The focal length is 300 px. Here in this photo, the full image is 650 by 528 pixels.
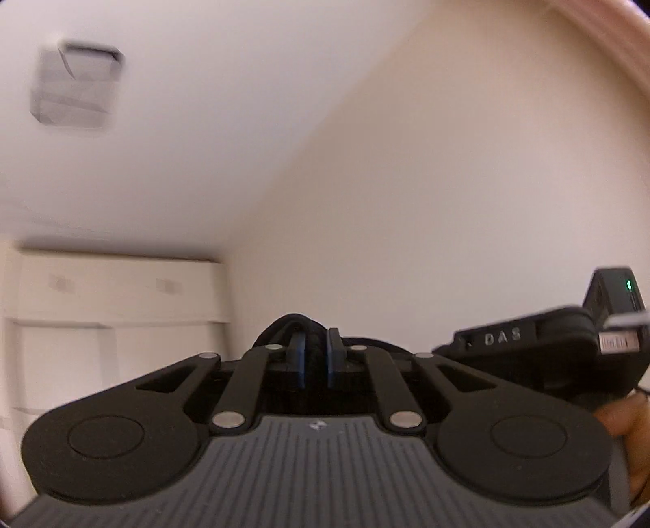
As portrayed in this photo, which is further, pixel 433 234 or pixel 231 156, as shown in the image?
pixel 231 156

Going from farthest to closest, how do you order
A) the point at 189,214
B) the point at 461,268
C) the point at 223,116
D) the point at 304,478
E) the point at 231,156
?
1. the point at 189,214
2. the point at 231,156
3. the point at 223,116
4. the point at 461,268
5. the point at 304,478

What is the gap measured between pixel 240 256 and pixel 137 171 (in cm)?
100.8

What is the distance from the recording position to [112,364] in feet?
5.208

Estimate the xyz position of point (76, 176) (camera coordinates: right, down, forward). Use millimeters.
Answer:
(-1398, -493, 1271)

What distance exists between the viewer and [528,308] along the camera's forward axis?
81.6 centimetres

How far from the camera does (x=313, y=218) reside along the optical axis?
1.589m

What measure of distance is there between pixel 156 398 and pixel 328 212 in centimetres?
147.5

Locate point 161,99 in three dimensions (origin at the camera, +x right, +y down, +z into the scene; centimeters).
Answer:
(-72.4, -73.9, 109.5)

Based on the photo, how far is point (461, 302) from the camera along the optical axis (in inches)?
39.62

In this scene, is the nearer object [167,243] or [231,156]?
[231,156]

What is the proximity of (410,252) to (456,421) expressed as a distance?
3.811ft

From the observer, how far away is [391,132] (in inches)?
47.08

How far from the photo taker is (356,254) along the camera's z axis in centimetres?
138.2

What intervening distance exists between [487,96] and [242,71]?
995 millimetres

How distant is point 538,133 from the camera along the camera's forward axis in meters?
0.738

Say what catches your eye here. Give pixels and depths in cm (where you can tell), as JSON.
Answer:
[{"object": "black garment", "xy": [281, 324]}, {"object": "pink curtain", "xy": [628, 45]}, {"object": "white wardrobe", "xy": [114, 293], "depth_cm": 180.1}, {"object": "square ceiling vent", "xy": [75, 89]}]

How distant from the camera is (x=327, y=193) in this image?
1.503 metres
